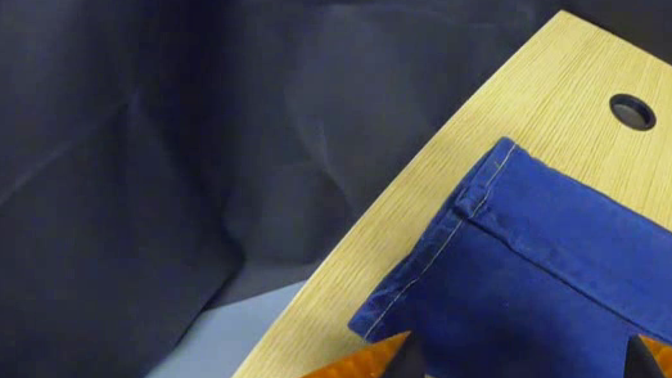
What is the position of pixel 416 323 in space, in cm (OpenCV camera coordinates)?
(4.5, 9.6, 24.5)

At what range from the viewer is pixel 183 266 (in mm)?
828

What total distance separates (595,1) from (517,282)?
0.38 meters

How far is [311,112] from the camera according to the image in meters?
0.68

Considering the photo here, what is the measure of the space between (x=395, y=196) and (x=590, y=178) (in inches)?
6.64

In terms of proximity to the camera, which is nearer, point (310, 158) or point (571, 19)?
point (571, 19)

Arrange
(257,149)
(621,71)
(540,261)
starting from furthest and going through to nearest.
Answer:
(257,149) > (621,71) > (540,261)

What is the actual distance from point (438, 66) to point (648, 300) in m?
0.48

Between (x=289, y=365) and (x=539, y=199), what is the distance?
22.7cm

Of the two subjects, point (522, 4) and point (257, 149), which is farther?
point (257, 149)

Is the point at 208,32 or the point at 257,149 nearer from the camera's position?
the point at 208,32

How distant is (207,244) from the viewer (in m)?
0.86

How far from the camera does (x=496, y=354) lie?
0.744ft

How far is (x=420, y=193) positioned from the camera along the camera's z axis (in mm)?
307

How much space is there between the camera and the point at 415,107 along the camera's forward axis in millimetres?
656

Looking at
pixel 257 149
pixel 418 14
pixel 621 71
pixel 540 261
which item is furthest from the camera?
pixel 257 149

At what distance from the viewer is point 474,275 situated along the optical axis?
25.8cm

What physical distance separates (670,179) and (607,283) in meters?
0.15

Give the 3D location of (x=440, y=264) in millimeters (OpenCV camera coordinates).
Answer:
(67, 57, 266)

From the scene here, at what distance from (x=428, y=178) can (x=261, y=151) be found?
0.49 meters

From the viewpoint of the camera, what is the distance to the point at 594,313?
229 millimetres

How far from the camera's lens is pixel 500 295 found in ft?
0.82

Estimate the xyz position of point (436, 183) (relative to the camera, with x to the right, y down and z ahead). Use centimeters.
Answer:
(7.7, -0.5, 31.0)
